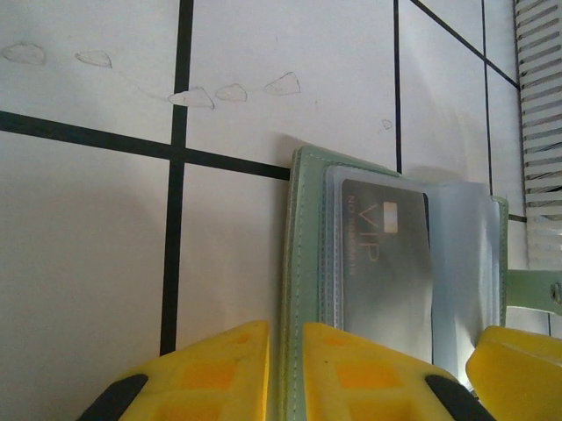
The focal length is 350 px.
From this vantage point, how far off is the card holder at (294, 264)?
10.0cm.

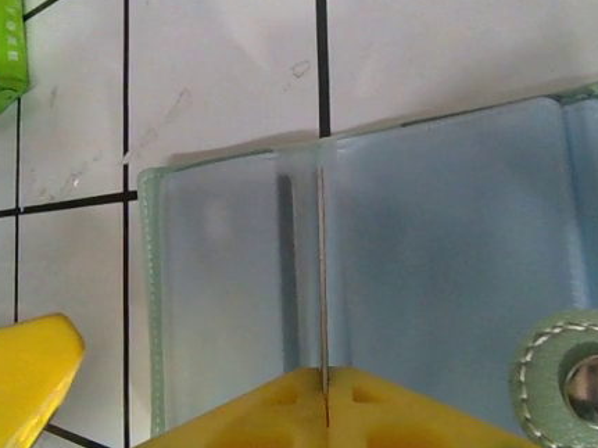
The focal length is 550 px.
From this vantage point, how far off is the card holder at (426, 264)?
12.0cm.

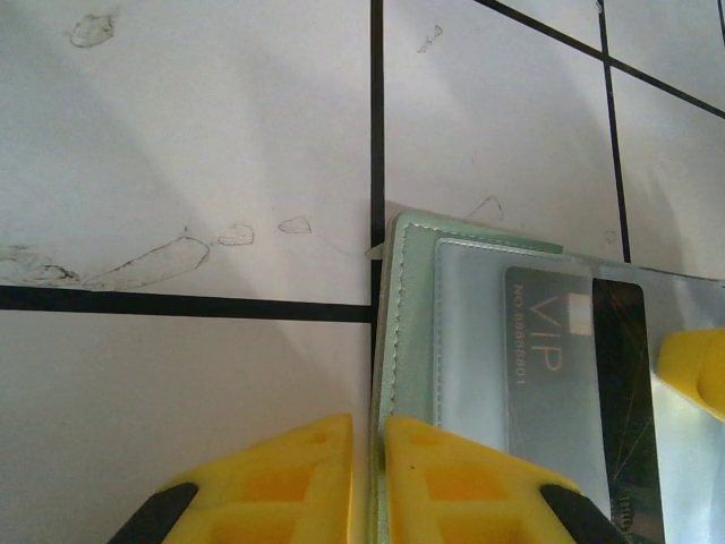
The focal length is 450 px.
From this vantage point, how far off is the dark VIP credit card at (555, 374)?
11.5cm.

